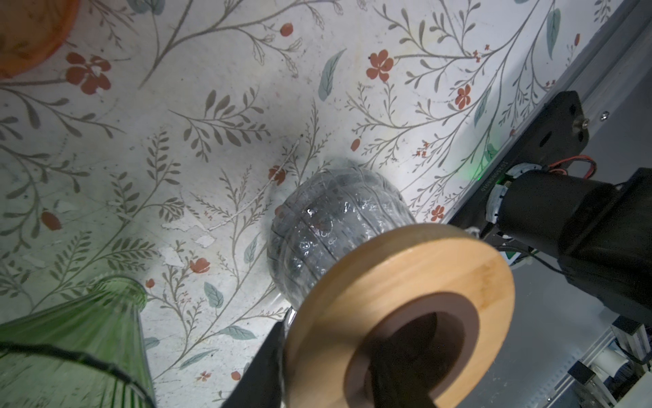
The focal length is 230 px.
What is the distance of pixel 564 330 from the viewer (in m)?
0.373

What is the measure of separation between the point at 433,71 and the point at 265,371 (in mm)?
196

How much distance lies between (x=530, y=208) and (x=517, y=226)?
0.061 ft

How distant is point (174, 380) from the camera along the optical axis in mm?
185

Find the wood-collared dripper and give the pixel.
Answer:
[387,268]

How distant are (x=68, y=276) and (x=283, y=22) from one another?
0.631 feet

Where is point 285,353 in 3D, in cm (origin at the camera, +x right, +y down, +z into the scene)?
(-1.3, 4.3, 7.1)

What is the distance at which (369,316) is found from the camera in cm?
6.8

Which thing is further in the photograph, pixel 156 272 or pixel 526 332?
pixel 526 332

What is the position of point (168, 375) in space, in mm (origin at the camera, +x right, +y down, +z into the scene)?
(-125, 127, 182)

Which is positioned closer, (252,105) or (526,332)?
(252,105)

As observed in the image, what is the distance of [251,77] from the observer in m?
0.136

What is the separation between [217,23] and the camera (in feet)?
0.404

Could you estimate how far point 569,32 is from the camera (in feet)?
0.634

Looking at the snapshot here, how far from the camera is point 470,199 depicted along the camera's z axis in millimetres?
220

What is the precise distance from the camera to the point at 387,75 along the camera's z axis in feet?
0.523

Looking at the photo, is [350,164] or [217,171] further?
[350,164]

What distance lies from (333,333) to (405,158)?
5.92 inches
